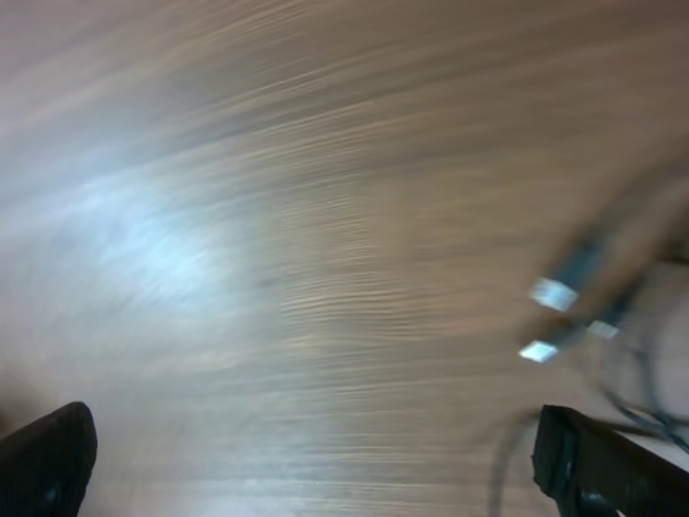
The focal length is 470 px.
estimated 3D distance, the surface at (612, 480) to the surface at (152, 401) = 33cm
the surface at (193, 440) camera range = 33cm
farther from viewpoint the surface at (61, 201) vs the surface at (379, 210) = the surface at (61, 201)
